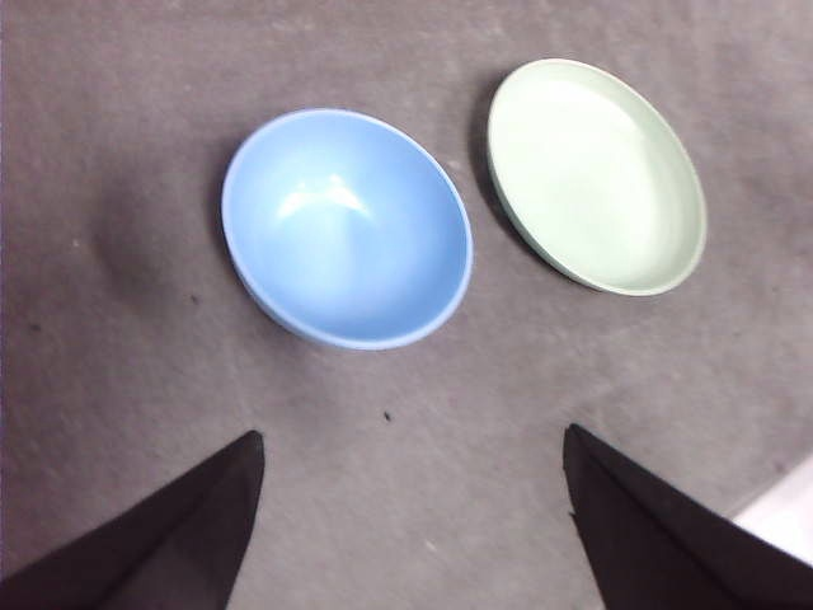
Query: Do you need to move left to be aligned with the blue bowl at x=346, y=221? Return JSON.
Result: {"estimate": true}
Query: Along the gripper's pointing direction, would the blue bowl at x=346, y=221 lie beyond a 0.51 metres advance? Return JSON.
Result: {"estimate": false}
